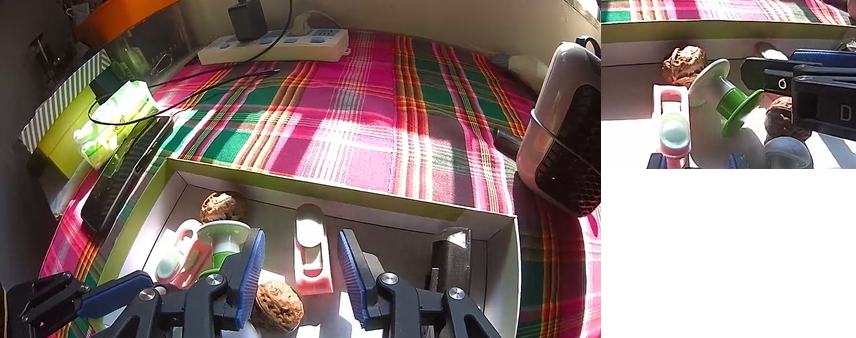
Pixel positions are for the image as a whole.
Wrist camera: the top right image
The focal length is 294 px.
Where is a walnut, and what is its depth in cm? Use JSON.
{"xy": [682, 64], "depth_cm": 16.7}
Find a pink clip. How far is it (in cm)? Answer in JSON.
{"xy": [672, 130], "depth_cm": 14.0}
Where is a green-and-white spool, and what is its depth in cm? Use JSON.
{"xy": [725, 96], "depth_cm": 16.5}
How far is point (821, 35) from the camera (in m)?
0.219
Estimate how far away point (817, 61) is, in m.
0.173
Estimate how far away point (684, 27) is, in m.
0.181
